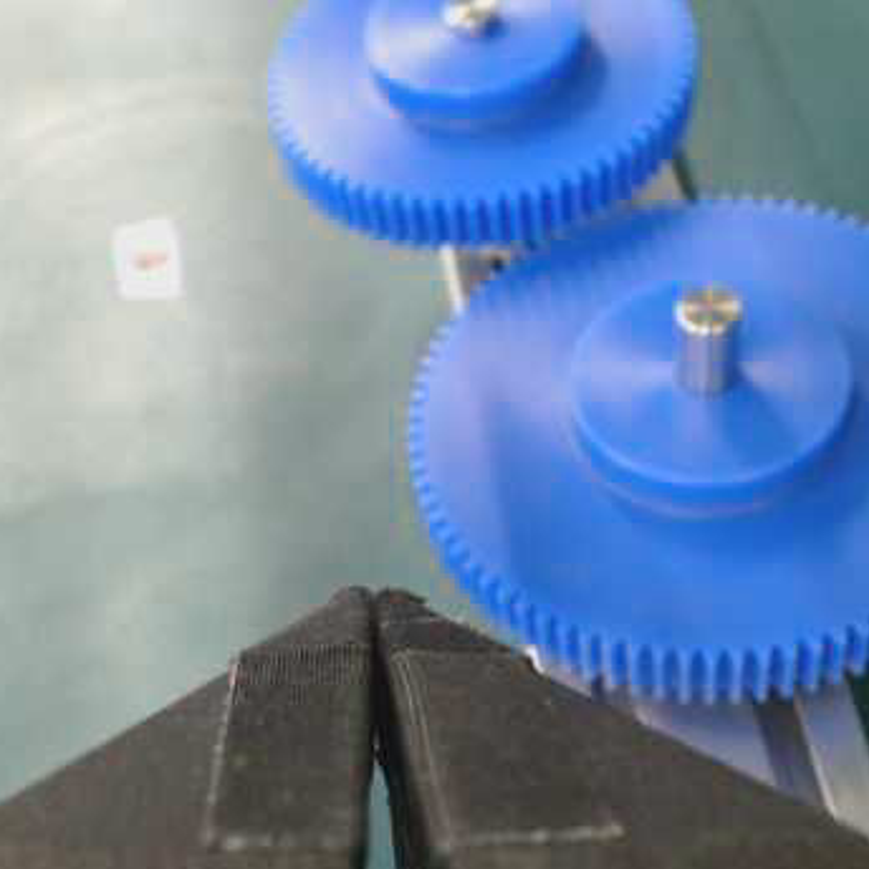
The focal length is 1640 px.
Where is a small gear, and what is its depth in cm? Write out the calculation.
Location: (476, 102)
Edges: (271, 102), (690, 102)
Size in the image = 690 - 271 = 419 px
True size ≈ 9.5 cm
Distance = focal length * true size / size in the image = 1640 * 9.5 / 419 = 37.2 cm
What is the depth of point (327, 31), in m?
0.387
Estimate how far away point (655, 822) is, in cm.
9.8
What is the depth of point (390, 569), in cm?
37.9
